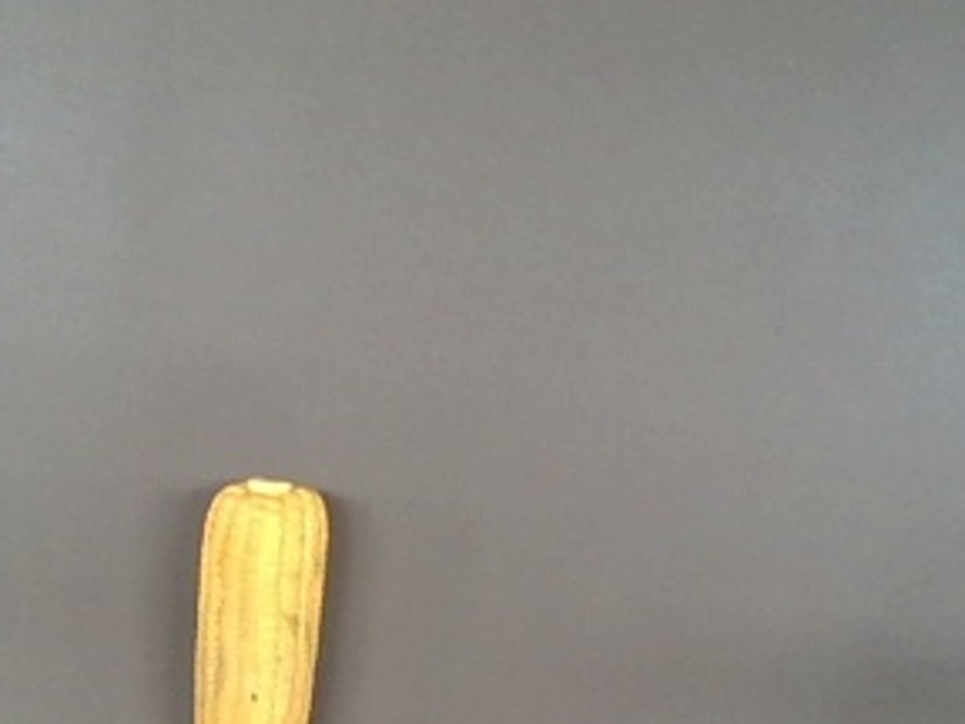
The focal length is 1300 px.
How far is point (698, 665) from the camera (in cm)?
56.6
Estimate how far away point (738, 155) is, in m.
0.532
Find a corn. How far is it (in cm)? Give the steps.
Position in the image: (259, 665)
Edge pixels: (195, 663), (316, 670)
Size in the image = sqrt((316 - 195)^2 + (670 - 663)^2) = 121 px
Physical size ≈ 4.9 cm
Distance from the camera = focal length * physical size / size in the image = 1300 * 4.9 / 121 = 52.6 cm
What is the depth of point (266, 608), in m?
0.518
